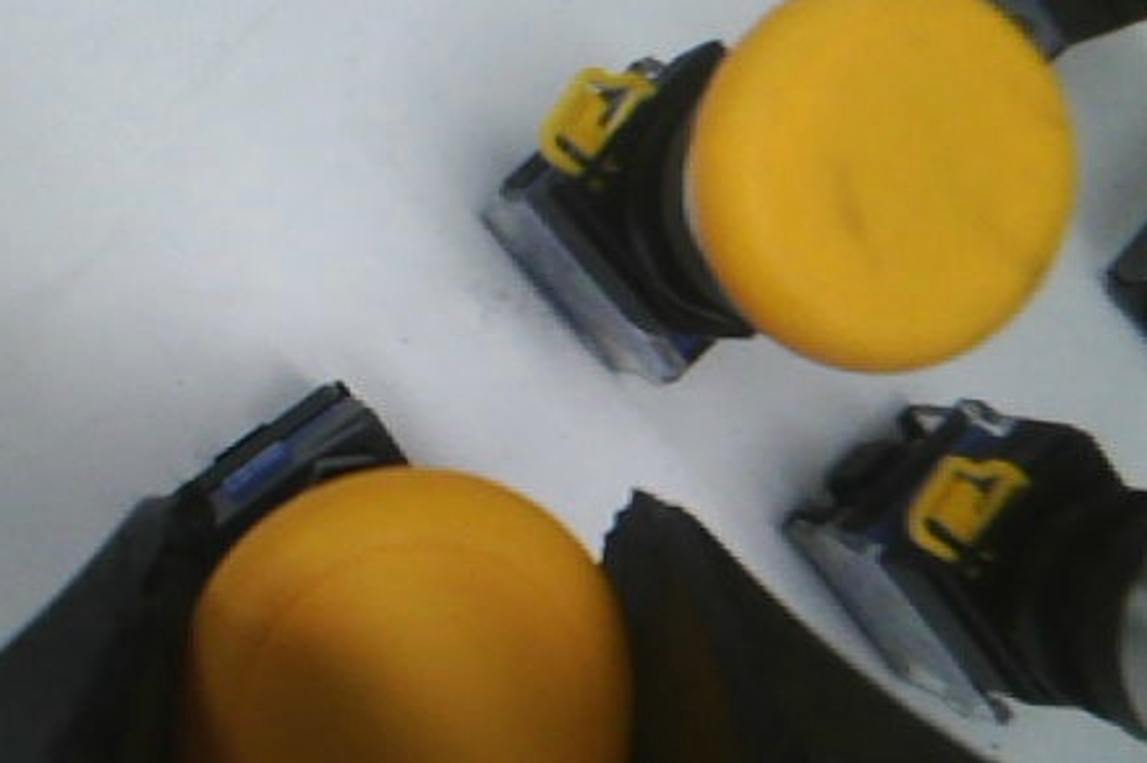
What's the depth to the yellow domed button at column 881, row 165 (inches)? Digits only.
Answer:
4.7
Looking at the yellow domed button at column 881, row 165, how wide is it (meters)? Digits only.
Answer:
0.037
